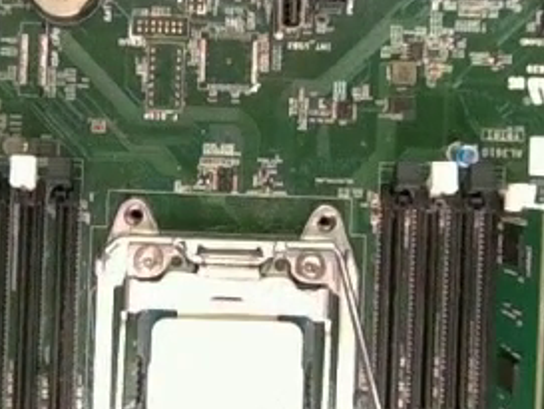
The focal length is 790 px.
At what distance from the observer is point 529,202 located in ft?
0.722

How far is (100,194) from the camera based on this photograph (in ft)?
0.747

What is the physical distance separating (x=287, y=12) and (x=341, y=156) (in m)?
0.045

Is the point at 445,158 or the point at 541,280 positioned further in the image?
the point at 445,158

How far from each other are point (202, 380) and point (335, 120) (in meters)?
0.083

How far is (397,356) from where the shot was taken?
9.31 inches

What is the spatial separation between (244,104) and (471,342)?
3.72 inches

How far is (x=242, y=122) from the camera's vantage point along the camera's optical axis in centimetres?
23.0

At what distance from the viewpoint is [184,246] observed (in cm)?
22.6

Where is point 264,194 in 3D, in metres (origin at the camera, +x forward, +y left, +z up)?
(0.232, 0.003, 0.003)

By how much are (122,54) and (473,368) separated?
13.6cm

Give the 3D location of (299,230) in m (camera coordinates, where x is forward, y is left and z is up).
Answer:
(0.234, -0.008, -0.007)

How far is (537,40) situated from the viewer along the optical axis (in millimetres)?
237

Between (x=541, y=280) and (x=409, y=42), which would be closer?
(x=541, y=280)

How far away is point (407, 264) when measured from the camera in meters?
0.234

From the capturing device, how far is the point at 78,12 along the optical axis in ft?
0.715

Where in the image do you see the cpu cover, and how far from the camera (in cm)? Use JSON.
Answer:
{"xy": [220, 260], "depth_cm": 22.6}
